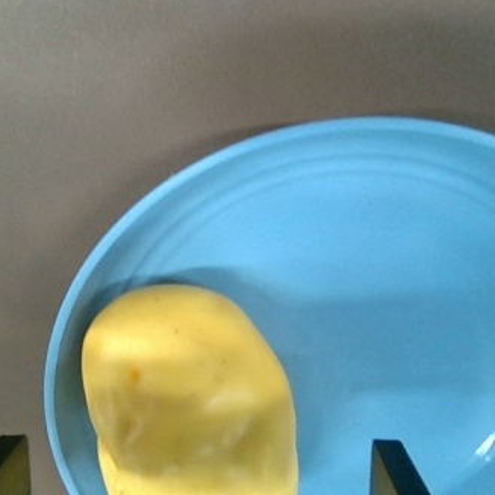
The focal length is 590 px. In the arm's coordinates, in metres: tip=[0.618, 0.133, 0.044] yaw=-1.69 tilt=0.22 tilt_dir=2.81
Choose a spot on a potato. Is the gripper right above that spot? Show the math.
Potato: at (185, 383)
Spot straight below the gripper: (205, 451)
Offset right in the image ≈ -0.004 m
Offset up in the image ≈ 0.024 m
Image right, in the arm's axes = (cos(yaw), sin(yaw)) = (cos(-1.69), sin(-1.69)) = (-0.119, -0.993)
Image up, in the arm's axes = (-sin(yaw), cos(yaw)) = (0.993, -0.119)
Move = offset right × image right + offset up × image up = -0.004 × (-0.119, -0.993) + 0.024 × (0.993, -0.119) = (0.024, 0.001) m
New position = tip + move = (0.618, 0.133) + (0.024, 0.001) = (0.642, 0.134) m
Distance to move = √(0.024² + 0.001²) = 0.024 m
Lined up (within 0.02 m)? 0.024 ≥ 0.02, so no
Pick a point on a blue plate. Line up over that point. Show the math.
Blue plate: at (454, 300)
Spot straight below the gripper: (205, 451)
Offset right in the image ≈ 0.078 m
Offset up in the image ≈ 0.028 m
Image right, in the arm's axes = (cos(yaw), sin(yaw)) = (cos(-1.69), sin(-1.69)) = (-0.119, -0.993)
Image up, in the arm's axes = (-sin(yaw), cos(yaw)) = (0.993, -0.119)
Move = offset right × image right + offset up × image up = 0.078 × (-0.119, -0.993) + 0.028 × (0.993, -0.119) = (0.019, -0.081) m
New position = tip + move = (0.618, 0.133) + (0.019, -0.081) = (0.637, 0.052) m
Distance to move = √(0.019² + (-0.081)²) = 0.083 m
Lined up before moving (within 0.02 m)? 0.083 ≥ 0.02, so no
